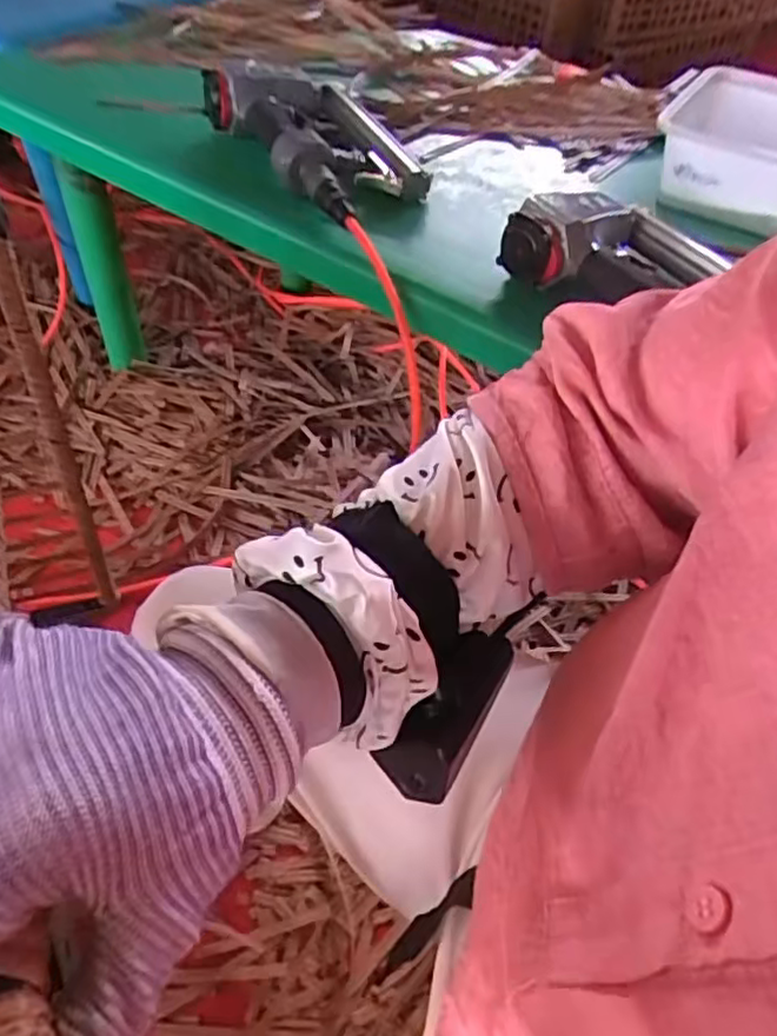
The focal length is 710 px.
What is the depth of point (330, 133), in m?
0.67
